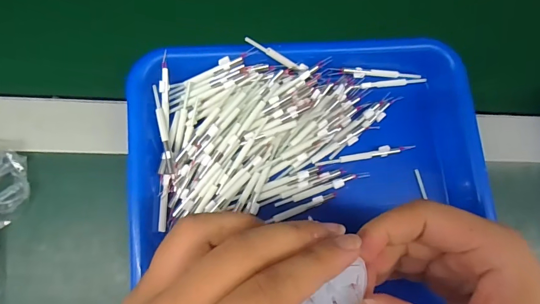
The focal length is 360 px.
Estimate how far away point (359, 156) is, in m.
0.273
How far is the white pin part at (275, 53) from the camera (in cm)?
25.5
